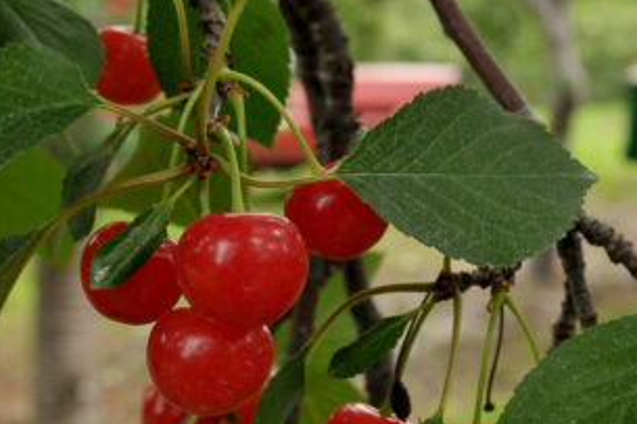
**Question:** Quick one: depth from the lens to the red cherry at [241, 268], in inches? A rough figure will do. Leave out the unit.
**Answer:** 10

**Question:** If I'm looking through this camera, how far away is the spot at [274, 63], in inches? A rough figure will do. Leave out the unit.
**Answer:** 11

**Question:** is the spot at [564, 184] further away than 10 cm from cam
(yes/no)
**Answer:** Yes.

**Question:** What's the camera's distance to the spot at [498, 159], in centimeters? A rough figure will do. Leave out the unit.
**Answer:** 24

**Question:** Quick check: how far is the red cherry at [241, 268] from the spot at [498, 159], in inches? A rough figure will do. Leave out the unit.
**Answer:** 2

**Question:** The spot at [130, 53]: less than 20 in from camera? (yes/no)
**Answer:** Yes.

